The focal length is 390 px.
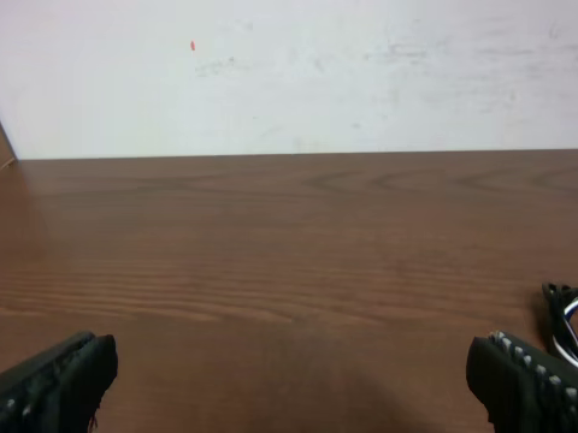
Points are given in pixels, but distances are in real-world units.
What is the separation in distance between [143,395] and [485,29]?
564 mm

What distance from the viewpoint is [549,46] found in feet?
1.660

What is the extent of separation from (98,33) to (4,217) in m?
0.281

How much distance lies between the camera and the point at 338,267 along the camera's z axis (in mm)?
375

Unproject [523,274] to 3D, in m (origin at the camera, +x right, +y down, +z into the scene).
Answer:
(0.213, 0.053, 0.350)

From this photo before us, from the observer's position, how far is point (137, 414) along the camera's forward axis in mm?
261

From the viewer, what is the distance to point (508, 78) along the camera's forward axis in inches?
20.92

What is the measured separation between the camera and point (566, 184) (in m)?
0.484

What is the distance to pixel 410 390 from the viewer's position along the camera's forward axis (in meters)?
0.262

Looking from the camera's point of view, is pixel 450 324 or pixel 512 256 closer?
pixel 450 324

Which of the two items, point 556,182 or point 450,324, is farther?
point 556,182

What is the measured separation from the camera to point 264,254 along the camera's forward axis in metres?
0.401

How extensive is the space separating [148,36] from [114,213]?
0.254m

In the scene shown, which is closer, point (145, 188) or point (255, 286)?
point (255, 286)

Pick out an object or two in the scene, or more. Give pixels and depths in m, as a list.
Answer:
- pale wall (326, 72): 0.549 m

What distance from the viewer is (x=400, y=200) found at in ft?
1.556

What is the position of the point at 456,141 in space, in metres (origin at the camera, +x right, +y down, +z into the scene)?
(0.253, -0.113, 0.583)

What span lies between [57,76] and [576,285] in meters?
0.705
